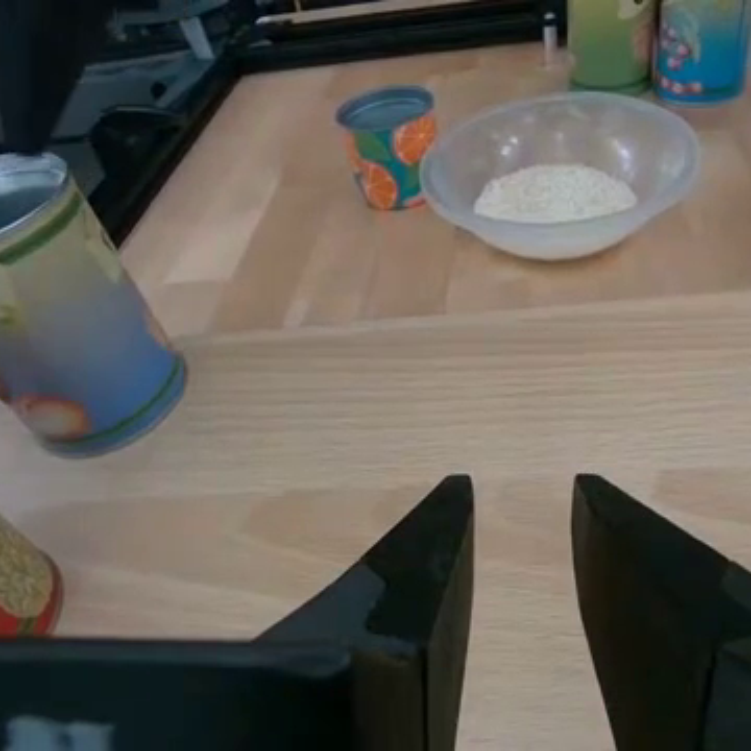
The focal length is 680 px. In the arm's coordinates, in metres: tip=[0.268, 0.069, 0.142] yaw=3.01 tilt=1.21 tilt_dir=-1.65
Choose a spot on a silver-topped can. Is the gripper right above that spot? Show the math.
Silver-topped can: pixel (36, 303)
Where the gripper would land: (548, 743)
Gap right in the image ≈ -0.147 m
Gap up in the image ≈ 0.108 m
Image right, in the arm's axes = (cos(yaw), sin(yaw)) = (cos(3.01), sin(3.01)) = (-0.991, 0.131)
Image up, in the arm's axes = (-sin(yaw), cos(yaw)) = (-0.131, -0.991)
Move = gap right × image right + gap up × image up = -0.147 × (-0.991, 0.131) + 0.108 × (-0.131, -0.991) = (0.132, -0.126) m
Goal = tip + move = (0.268, 0.069) + (0.132, -0.126) = (0.400, -0.057) m
Distance to move = √(0.132² + (-0.126)²) = 0.182 m
Lined up (within 0.02 m)? 0.182 ≥ 0.02, so no
